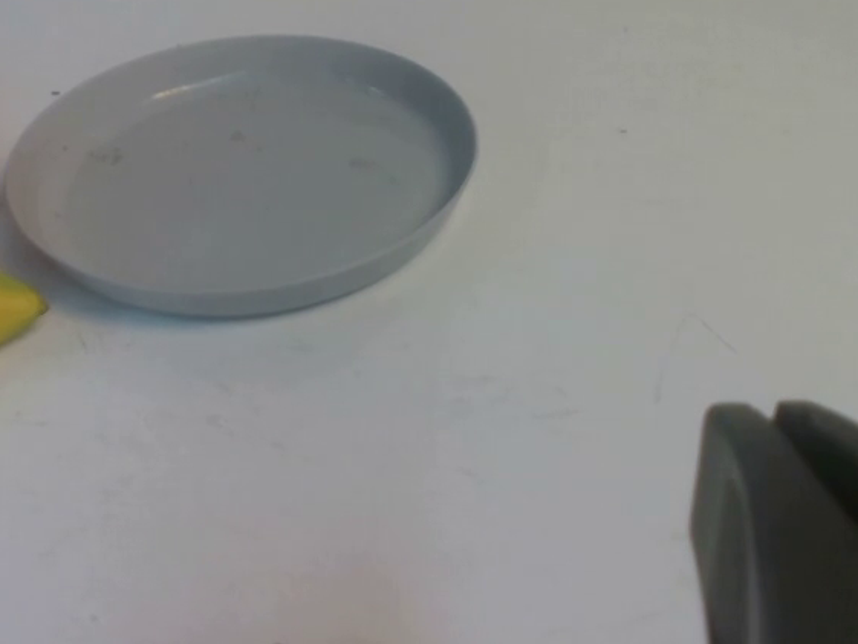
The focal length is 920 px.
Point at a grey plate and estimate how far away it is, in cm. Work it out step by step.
Pixel: (409, 214)
Endpoints: (5, 176), (467, 176)
Span in the image = 467 - 5 = 462 px
Actual span ~ 18.1 cm
Depth = focal length * actual span / span in the image = 920 * 18.1 / 462 = 36.0 cm
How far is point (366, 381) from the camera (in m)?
0.298
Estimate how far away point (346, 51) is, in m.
0.427
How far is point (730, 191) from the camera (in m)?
0.373
